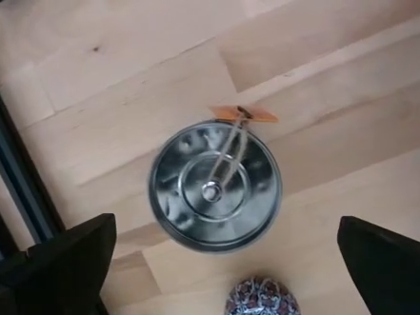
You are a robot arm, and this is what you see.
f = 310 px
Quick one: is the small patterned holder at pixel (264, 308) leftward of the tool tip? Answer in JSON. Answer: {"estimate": false}
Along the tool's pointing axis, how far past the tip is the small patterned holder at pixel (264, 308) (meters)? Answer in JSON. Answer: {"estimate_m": 0.092}
